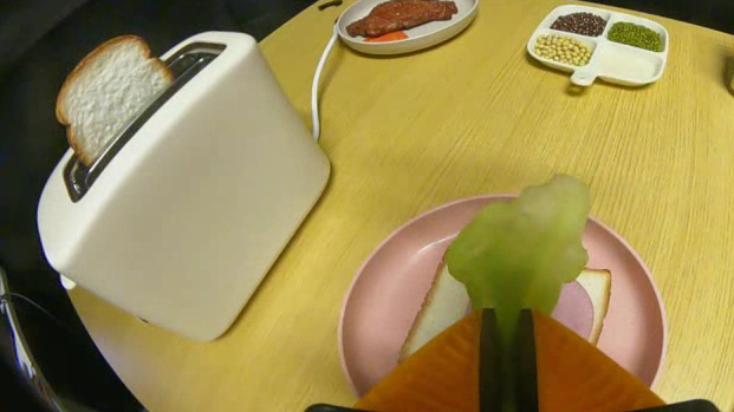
[request] which one is more distant the leafy greens at (523, 246) or the white toaster at (189, 189)
A) the white toaster B) the leafy greens
[reply] A
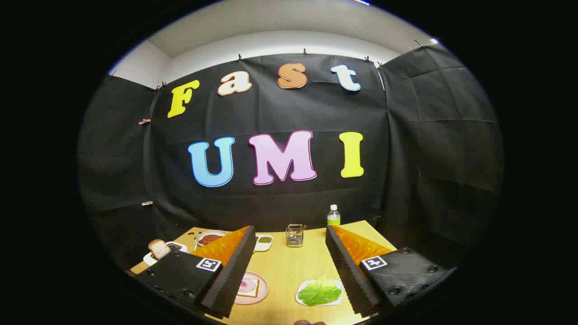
[request] which one is more distant the spot at pixel (417, 150) or the pale wooden bench at (282, 266)
A) the spot at pixel (417, 150) B) the pale wooden bench at (282, 266)
[reply] A
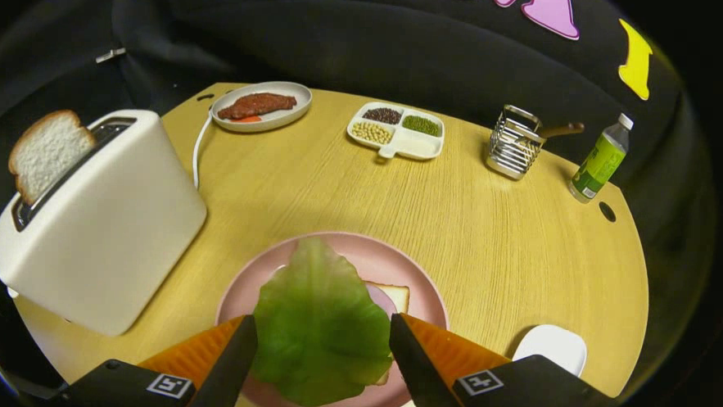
[request] which one is more distant the pink plate at (406, 271) or the brown steak at (257, 106)
A) the pink plate B) the brown steak
[reply] B
